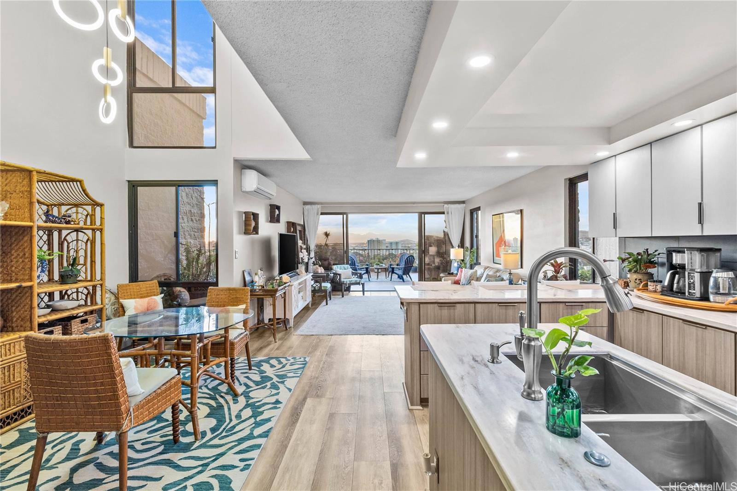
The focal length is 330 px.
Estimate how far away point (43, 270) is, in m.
2.88
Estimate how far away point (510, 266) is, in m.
3.97
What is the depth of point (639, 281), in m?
2.93
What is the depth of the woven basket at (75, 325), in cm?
300.8
